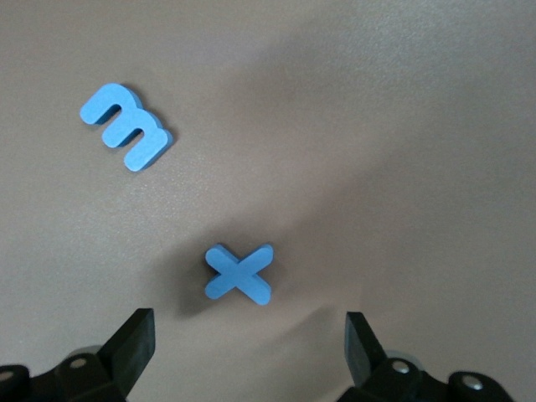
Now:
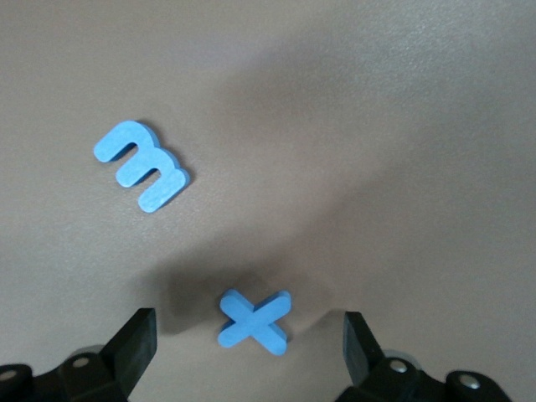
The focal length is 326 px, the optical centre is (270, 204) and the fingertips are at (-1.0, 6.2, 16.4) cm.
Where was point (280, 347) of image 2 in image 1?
[264, 297]
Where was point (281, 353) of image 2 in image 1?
[265, 303]
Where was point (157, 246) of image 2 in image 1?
[144, 205]
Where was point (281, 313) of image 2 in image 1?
[264, 264]
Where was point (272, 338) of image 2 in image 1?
[256, 289]
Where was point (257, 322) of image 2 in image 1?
[241, 273]
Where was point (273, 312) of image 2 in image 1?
[256, 263]
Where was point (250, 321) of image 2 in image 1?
[235, 272]
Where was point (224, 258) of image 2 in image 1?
[209, 214]
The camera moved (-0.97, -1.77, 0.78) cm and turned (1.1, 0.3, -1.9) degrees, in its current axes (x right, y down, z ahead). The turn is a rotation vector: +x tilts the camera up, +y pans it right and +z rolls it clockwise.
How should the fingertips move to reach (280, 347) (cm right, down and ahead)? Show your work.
Same point in image 1: (264, 297)
Lens distortion: small
With the camera's turn undone = (264, 297) rotated by (-1.1, -0.3, 1.9) degrees = (259, 304)
Parallax in y = 304 - 347 = -43 px
Pixels from centre = 304 - 204 = 100 px
Depth = (focal length · move down - pixels from centre · move ahead) / parallax = (326 · (-1.77) - 100 · 0.78) / (-43) = (-577.02 - 78) / (-43) = -655.02 / (-43) = 15.2 cm
Right of the camera = (x - centre x) · depth / focal length = (280 - 270) · 15.2 / 326 = 0.5 cm
Down from the camera = (y - centre y) · depth / focal length = (347 - 204) · 15.2 / 326 = 6.7 cm
Offset = (right, down, depth) - fingertips = (0.5, 6.7, 15.2) - (-1.0, 6.2, 16.4) = (1.5, 0.5, -1.2) cm
Is that point where the fingertips would close? yes
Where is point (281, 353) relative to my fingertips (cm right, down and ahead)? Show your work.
Same point in image 1: (265, 303)
Lens distortion: small
With the camera's turn undone = (265, 303) rotated by (-1.1, -0.3, 1.9) degrees = (260, 310)
Parallax in y = 310 - 353 = -43 px
Pixels from centre = 310 - 204 = 106 px
Depth = (focal length · move down - pixels from centre · move ahead) / parallax = (326 · (-1.77) - 106 · 0.78) / (-43) = (-577.02 - 82.68) / (-43) = -659.7 / (-43) = 15.3 cm
Right of the camera = (x - centre x) · depth / focal length = (281 - 270) · 15.3 / 326 = 0.5 cm
Down from the camera = (y - centre y) · depth / focal length = (353 - 204) · 15.3 / 326 = 7.0 cm
Offset = (right, down, depth) - fingertips = (0.5, 7.0, 15.3) - (-1.0, 6.2, 16.4) = (1.5, 0.8, -1.1) cm
Is that point where the fingertips would close? yes
